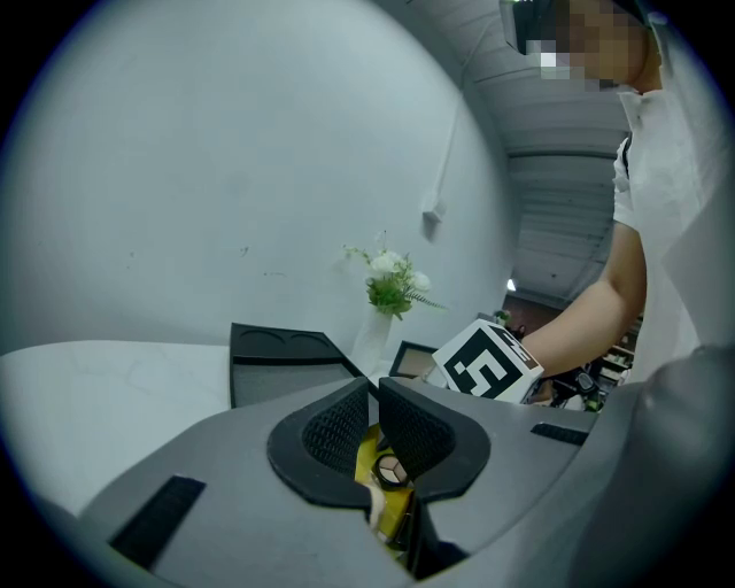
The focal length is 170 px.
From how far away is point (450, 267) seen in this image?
81.8 cm

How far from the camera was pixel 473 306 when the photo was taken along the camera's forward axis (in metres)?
1.19

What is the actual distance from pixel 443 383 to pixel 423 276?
252 mm

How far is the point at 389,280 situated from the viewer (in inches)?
13.25

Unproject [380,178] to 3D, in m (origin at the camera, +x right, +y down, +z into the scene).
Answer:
(0.030, -0.343, 0.461)

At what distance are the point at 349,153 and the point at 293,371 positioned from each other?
517 millimetres

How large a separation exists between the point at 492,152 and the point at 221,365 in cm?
180.5

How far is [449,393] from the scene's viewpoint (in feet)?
0.26

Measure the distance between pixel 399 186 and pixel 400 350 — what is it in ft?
1.66

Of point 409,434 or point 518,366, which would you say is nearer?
point 409,434

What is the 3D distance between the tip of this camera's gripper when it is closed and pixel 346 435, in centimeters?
4.5

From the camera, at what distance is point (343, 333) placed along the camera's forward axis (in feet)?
1.69

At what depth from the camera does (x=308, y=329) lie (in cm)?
43.8

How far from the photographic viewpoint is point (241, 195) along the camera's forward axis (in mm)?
277

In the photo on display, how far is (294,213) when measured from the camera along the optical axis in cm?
35.2

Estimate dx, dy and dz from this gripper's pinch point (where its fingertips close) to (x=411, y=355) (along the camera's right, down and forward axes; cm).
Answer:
(10.6, 11.8, 35.1)

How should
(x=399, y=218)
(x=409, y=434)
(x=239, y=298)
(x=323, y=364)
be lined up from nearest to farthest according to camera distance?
(x=409, y=434)
(x=323, y=364)
(x=239, y=298)
(x=399, y=218)

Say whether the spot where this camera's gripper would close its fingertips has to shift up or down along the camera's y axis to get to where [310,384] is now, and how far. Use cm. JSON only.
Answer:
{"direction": "down", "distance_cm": 8.0}

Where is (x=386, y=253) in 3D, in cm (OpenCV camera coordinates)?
(3.2, -8.3, 34.8)

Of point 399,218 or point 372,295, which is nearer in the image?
point 372,295

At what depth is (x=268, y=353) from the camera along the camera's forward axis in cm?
24.3

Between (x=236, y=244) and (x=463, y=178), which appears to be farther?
(x=463, y=178)

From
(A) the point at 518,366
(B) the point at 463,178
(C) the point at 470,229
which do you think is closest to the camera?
(A) the point at 518,366

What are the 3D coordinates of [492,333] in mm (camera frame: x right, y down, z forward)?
(96, 32, 119)

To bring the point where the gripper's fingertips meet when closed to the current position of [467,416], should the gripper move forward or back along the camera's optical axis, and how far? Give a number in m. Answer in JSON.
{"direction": "back", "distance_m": 0.052}

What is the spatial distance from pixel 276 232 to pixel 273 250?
0.04m

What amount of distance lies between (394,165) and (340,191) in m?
0.22
